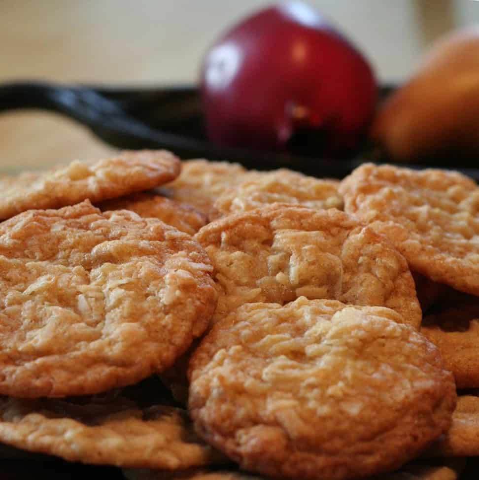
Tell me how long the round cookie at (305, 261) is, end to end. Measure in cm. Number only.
6.7
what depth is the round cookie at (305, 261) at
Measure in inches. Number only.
12.5
